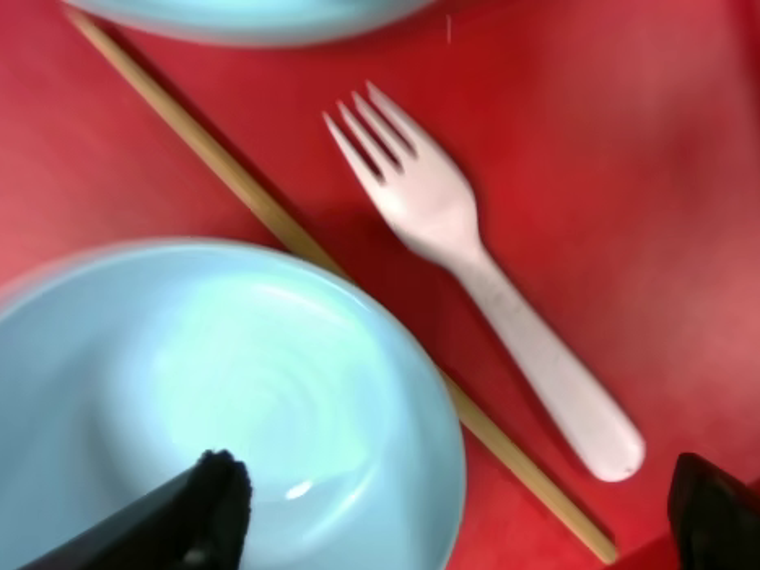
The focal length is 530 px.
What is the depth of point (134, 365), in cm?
15.2
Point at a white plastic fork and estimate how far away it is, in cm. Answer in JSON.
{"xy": [417, 186], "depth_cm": 15.6}
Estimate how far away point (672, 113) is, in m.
0.181
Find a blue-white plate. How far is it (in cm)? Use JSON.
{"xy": [186, 347], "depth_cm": 15.7}
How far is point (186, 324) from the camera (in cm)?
15.6
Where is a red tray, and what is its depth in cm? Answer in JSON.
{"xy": [651, 127], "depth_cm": 18.0}
